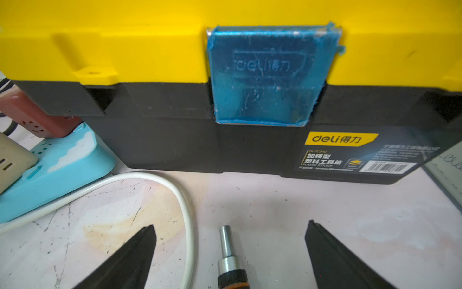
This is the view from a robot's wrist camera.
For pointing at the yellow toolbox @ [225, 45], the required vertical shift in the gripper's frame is up.
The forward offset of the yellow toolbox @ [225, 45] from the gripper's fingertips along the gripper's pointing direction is 3.1 centimeters.
